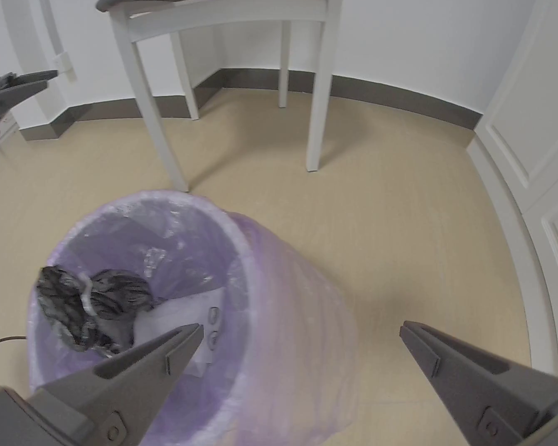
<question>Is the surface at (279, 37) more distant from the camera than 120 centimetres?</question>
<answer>nope</answer>
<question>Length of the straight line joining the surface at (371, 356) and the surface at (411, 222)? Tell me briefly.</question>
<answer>Just about 31.4 centimetres.</answer>
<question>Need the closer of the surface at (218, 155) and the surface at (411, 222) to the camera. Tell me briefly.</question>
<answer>Going with the surface at (411, 222).</answer>
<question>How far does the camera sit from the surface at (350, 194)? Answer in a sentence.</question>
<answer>It's roughly 50.1 centimetres from the lens.</answer>
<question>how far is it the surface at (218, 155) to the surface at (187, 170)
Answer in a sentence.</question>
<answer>It's about 9.8 centimetres.</answer>
